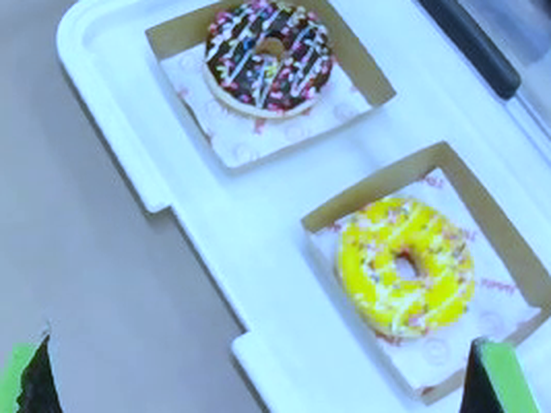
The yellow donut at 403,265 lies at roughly 47.4 cm from the camera.
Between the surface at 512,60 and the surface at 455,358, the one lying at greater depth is the surface at 455,358.
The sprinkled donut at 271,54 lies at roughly 52.1 cm from the camera.
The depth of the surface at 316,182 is 51.6 cm.
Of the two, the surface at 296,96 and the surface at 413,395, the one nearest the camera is the surface at 413,395.
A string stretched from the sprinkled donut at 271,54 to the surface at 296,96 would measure 3.5 cm.
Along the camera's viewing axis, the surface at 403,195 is 50.6 cm out.
